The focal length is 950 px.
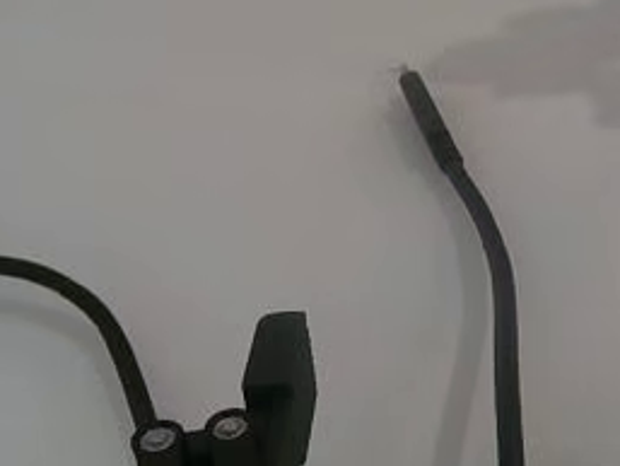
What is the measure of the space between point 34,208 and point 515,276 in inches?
6.90

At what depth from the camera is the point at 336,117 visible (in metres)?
0.33

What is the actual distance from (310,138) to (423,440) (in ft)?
0.42

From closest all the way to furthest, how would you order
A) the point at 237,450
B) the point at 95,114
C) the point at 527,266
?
the point at 237,450
the point at 527,266
the point at 95,114

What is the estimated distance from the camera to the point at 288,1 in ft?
1.30

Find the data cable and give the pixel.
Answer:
(498,274)

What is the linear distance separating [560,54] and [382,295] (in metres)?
0.12

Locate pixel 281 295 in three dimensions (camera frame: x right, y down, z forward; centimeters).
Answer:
(-0.7, 1.8, 28.3)

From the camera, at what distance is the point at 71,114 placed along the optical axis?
38.3 cm

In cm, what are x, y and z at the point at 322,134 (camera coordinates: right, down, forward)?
(0.5, -3.4, 32.9)

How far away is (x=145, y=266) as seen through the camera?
311 mm

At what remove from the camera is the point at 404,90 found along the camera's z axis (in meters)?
0.32

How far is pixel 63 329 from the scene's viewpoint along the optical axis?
1.021ft

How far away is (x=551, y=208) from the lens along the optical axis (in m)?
0.27

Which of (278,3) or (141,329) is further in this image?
(278,3)

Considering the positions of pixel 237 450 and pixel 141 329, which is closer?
pixel 237 450

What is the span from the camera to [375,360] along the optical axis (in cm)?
25.6

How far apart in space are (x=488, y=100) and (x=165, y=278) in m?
0.12
